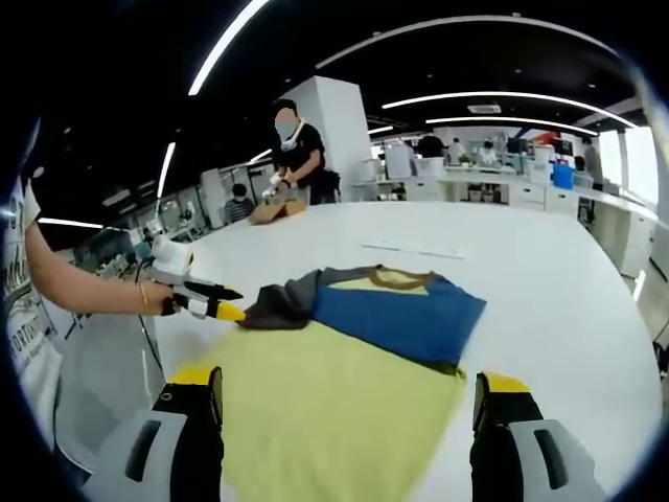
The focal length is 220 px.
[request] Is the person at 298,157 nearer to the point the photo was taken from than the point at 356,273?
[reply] no
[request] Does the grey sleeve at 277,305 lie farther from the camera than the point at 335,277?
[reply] no
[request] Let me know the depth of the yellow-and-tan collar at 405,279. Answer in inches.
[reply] 15.9 in
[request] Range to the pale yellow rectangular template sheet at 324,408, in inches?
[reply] 8.0 in
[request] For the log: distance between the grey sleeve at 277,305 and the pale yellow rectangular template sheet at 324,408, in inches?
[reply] 8.2 in
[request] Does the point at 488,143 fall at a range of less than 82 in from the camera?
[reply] no
